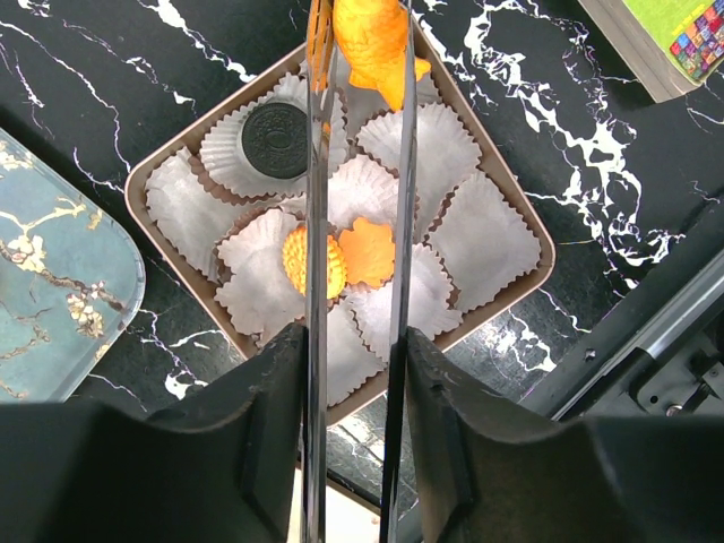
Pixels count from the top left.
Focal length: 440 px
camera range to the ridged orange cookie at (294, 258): 27 cm
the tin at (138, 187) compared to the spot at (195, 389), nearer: The tin at (138, 187)
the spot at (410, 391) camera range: 12 cm
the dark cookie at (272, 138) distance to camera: 27 cm
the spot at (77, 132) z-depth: 28 cm
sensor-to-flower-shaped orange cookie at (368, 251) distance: 28 cm
